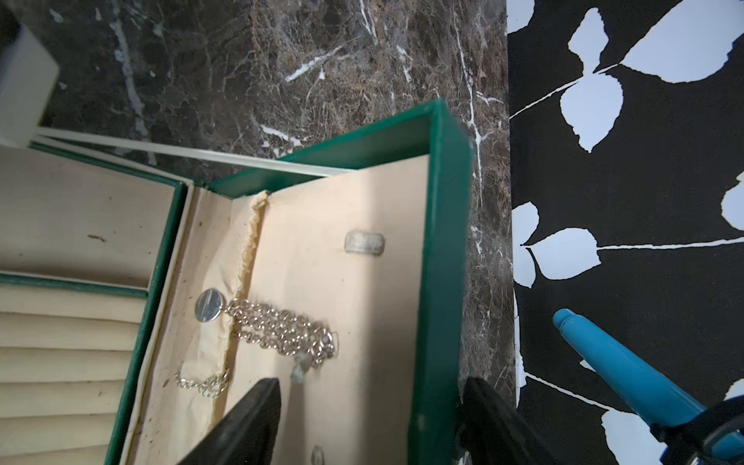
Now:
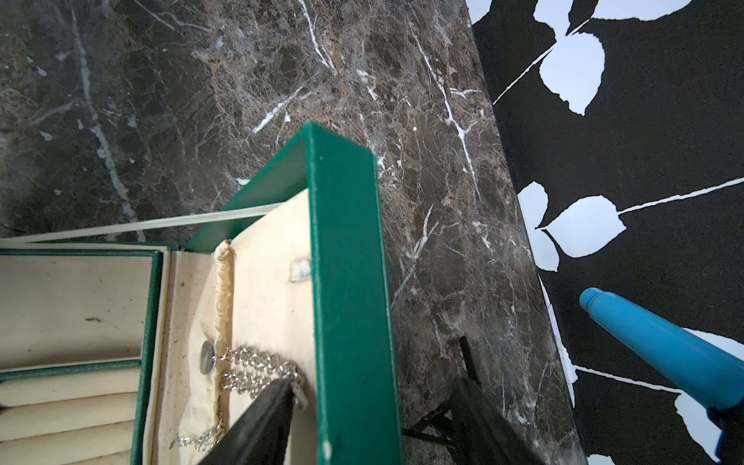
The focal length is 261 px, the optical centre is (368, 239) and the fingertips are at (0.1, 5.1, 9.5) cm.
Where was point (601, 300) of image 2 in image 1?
[574, 321]
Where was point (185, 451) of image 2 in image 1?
[185, 392]
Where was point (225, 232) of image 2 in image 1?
[260, 181]
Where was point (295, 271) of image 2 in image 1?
[359, 242]
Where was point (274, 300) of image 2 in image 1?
[317, 265]
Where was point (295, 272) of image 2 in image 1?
[358, 243]
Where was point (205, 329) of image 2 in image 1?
[224, 276]
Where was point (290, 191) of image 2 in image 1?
[364, 162]
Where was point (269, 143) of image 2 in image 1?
[300, 96]
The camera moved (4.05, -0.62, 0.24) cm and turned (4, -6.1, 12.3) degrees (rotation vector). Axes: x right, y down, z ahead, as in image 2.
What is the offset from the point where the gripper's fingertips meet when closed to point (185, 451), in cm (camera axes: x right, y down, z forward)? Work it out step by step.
Match in image 1: (185, 392)
Lens distortion: small
Without the rotation = (185, 392) rotated by (-4, 6.1, -12.3) degrees = (253, 440)
Parallax in x = 253 - 185 = 68 px
Pixels from centre = 253 - 368 = -115 px
Depth = (focal length * move right - pixels from centre * move ahead) / parallax = (261 * 4.05 - (-115) * 0.24) / 68 = (1057.05 - (-27.6)) / 68 = 1084.65 / 68 = 16.0 cm
Right of the camera ~ -11.3 cm
Down from the camera ~ 12.2 cm
Offset = (right, down, depth) - fingertips = (-11.3, 12.2, 16.0) - (0.1, 5.1, 9.5) = (-11.4, 7.1, 6.5) cm
Would the fingertips close on that exact spot? no
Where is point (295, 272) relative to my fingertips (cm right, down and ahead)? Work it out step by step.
Match in image 1: (358, 243)
Lens distortion: small
Without the rotation = (358, 243) rotated by (-4, 6.1, -12.3) degrees = (389, 260)
Parallax in x = 389 - 295 = 94 px
Pixels from centre = 389 - 368 = 21 px
Depth = (focal length * move right - pixels from centre * move ahead) / parallax = (261 * 4.05 - 21 * 0.24) / 94 = (1057.05 - 5.04) / 94 = 1052.01 / 94 = 11.2 cm
Right of the camera = (x - centre x) * depth / focal length = (295 - 368) * 11.2 / 261 = -3.1 cm
Down from the camera = (y - centre y) * depth / focal length = (272 - 239) * 11.2 / 261 = 1.4 cm
Offset = (right, down, depth) - fingertips = (-3.1, 1.4, 11.2) - (0.1, 5.1, 9.5) = (-3.2, -3.7, 1.7) cm
Would the fingertips close on that exact spot? no
